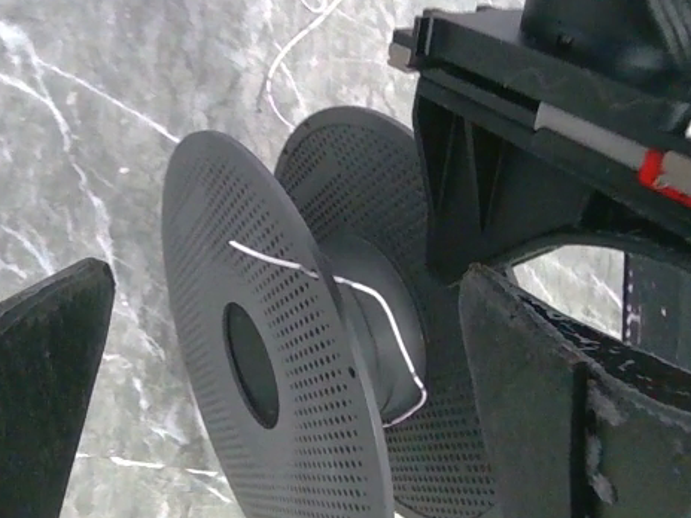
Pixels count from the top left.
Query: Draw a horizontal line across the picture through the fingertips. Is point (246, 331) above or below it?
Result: below
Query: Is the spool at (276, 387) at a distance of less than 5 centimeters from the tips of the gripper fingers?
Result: nope
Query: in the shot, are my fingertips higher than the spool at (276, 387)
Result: yep
